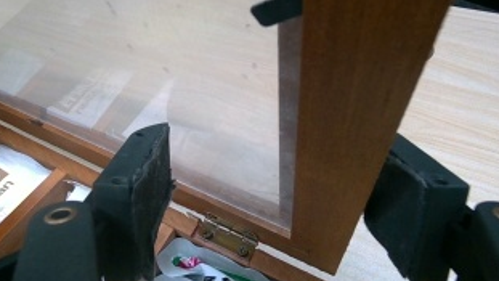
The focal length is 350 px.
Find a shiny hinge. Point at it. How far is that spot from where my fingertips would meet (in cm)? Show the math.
Where the fingertips would meet: pixel (257, 151), depth ≈ 11.2 cm
Shiny hinge: pixel (239, 241), depth ≈ 13.5 cm
Forward = object depth − fingertip depth = 13.5 − 11.2 = 2.3 cm
Right of the fingertips ≈ -0.5 cm
Down from the fingertips ≈ 3.7 cm
Distance = √(forward² + right² + down²) = √(2.3² + (-0.5)² + 3.7²) = 4.4 cm
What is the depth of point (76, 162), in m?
0.168
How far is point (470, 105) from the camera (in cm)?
24.6
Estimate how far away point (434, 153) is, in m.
0.221
